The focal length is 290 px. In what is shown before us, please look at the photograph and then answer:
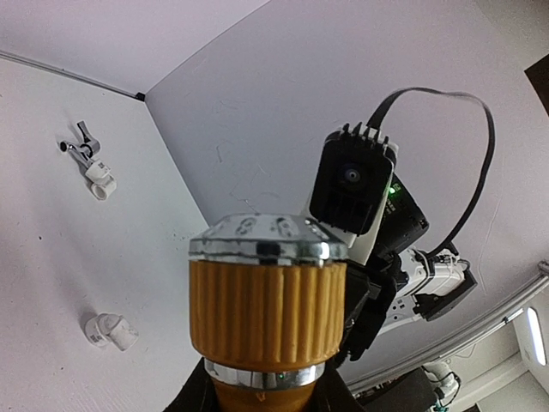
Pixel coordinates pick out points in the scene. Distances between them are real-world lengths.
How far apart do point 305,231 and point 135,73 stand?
32.02 inches

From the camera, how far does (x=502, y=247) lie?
57.6 cm

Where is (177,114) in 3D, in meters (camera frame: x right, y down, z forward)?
(-0.255, -0.245, 0.782)

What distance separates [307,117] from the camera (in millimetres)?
693

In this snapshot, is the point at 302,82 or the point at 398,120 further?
the point at 302,82

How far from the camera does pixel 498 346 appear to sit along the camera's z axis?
11.224ft

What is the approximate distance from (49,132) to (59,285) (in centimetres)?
26.4

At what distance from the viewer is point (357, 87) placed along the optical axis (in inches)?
25.83

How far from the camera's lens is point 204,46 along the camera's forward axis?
2.476ft

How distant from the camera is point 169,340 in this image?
0.409 meters

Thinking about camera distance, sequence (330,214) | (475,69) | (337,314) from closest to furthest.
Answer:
1. (337,314)
2. (330,214)
3. (475,69)

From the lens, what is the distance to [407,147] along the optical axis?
2.072ft

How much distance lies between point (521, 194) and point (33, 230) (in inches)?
38.96

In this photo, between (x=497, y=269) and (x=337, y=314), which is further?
(x=497, y=269)

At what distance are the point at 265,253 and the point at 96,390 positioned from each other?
0.354 meters

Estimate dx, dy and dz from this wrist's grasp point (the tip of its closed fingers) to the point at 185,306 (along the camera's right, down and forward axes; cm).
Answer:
(-14.9, 14.0, 39.9)

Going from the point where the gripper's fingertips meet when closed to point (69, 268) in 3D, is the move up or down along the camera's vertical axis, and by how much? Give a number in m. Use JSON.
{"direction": "down", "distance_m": 0.038}

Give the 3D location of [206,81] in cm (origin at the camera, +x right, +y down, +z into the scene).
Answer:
(-17.1, -33.3, 75.7)

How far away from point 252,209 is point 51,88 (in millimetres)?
545

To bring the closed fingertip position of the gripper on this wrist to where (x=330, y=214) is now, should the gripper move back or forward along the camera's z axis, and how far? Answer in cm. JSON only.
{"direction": "forward", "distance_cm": 5.9}

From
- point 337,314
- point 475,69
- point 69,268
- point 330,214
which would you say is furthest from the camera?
point 475,69

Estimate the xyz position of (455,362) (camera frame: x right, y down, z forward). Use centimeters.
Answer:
(259.7, 223.9, 303.7)

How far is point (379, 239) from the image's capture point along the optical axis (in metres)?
0.221

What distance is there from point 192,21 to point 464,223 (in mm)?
847

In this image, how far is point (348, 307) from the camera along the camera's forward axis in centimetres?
13.8

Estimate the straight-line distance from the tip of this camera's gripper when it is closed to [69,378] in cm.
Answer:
30.1
